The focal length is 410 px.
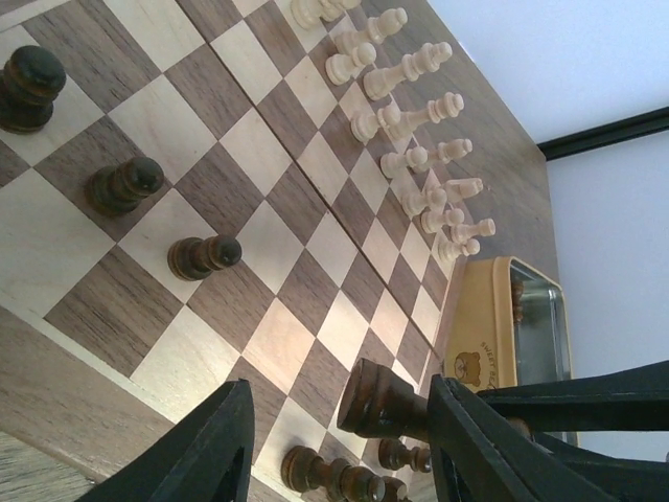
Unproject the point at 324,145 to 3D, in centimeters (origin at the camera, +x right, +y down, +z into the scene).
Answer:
(-0.8, -5.8, 21.8)

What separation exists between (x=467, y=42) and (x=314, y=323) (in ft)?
1.651

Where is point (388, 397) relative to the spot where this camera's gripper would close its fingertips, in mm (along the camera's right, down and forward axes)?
(11, -1, 2)

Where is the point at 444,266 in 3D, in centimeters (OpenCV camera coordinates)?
(7.9, 0.9, 30.7)

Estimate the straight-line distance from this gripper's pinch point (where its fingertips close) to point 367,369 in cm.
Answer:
1.0

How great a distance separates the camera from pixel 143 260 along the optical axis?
13.6 centimetres

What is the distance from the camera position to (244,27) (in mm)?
185

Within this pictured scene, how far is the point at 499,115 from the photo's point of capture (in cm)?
56.5

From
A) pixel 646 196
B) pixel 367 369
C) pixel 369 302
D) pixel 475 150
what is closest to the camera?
pixel 367 369

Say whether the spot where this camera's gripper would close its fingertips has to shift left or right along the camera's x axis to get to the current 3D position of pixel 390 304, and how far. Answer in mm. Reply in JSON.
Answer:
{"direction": "right", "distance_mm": 30}

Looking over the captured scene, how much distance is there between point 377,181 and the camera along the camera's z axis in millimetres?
253

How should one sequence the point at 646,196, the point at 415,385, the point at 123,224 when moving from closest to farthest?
1. the point at 123,224
2. the point at 415,385
3. the point at 646,196

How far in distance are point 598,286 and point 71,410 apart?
784mm

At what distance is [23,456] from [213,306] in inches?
2.81

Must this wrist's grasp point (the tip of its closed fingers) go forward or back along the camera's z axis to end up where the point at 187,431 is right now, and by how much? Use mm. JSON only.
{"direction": "back", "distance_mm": 28}

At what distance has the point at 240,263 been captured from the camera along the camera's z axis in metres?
0.166

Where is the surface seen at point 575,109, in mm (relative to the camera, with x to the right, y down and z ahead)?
(398, -244, 682)

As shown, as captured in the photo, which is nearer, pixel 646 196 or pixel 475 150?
pixel 475 150

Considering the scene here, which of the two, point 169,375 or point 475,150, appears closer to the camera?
point 169,375

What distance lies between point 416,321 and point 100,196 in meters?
0.196

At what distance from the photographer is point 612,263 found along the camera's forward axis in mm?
694

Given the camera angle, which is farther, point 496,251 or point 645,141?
point 645,141

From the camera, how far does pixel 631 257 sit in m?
0.678

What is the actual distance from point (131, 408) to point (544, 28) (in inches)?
23.87

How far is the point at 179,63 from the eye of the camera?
15.7 centimetres

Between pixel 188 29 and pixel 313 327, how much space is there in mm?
136

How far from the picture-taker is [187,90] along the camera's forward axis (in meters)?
0.158
